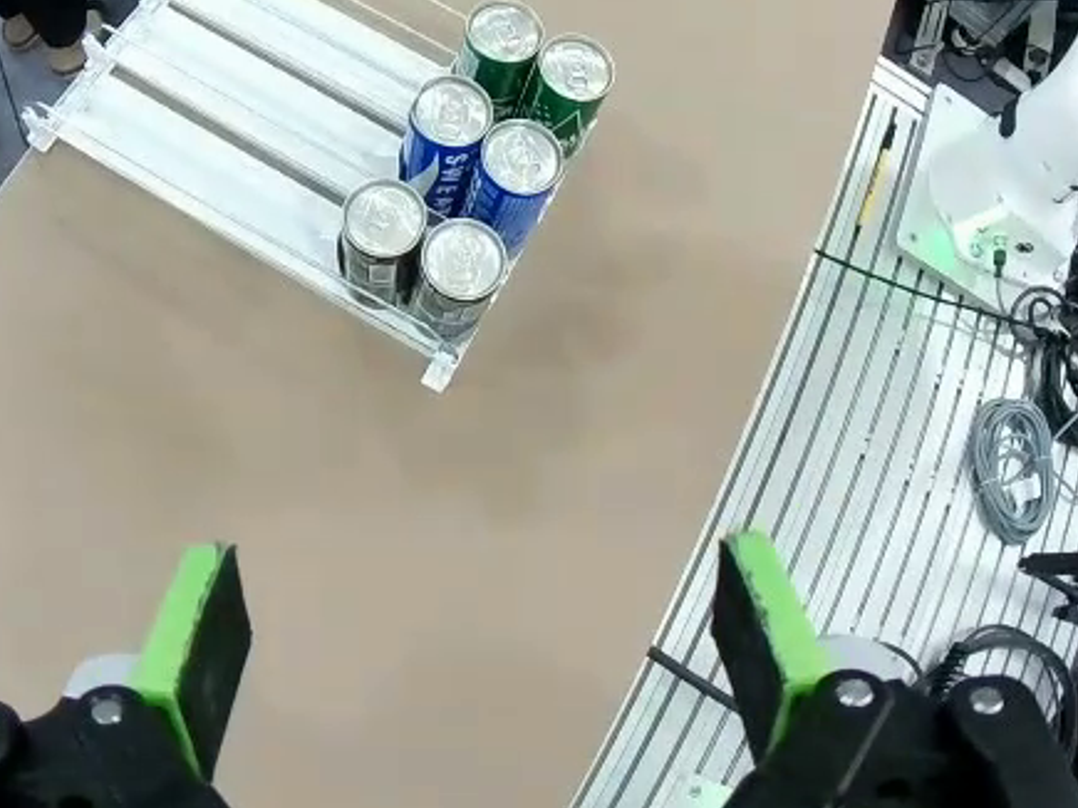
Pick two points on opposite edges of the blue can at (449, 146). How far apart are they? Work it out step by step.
Actual size ≈ 4.7 cm
Edge pixels: (408, 132), (479, 156)
Size in the image = √((479 − 408)² + (156 − 132)²) = 75 px
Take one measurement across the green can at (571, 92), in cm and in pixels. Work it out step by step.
Actual size ≈ 4.6 cm
Edge pixels: (537, 75), (599, 106)
Size in the image = √((599 − 537)² + (106 − 75)²) = 69 px
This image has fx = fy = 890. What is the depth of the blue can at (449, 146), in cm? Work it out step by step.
Depth = focal length × actual size ÷ size in the image = 890 × 4.7 ÷ 75 = 55.8 cm
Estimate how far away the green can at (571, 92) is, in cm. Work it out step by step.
Depth = focal length × actual size ÷ size in the image = 890 × 4.6 ÷ 69 = 59.3 cm
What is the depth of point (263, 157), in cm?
66.8
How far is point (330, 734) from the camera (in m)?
0.55
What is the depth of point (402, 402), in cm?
63.0
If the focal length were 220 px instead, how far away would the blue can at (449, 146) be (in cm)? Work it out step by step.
Depth = focal length × actual size ÷ size in the image = 220 × 4.7 ÷ 75 = 13.8 cm
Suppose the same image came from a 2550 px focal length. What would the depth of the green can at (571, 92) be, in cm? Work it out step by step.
Depth = focal length × actual size ÷ size in the image = 2550 × 4.6 ÷ 69 = 170.0 cm
